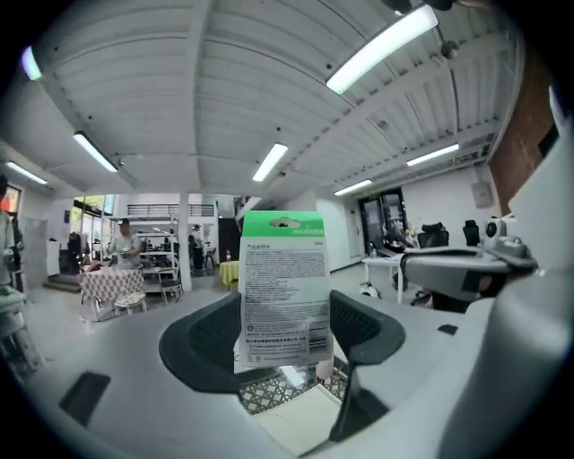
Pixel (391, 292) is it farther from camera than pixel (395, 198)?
No
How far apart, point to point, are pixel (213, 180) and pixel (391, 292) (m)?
4.79 metres
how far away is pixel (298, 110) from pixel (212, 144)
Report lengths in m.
1.55 metres
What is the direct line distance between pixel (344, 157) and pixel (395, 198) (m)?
2.91 metres
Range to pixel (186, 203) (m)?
3.10 metres
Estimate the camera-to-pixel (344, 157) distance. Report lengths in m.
2.76 metres
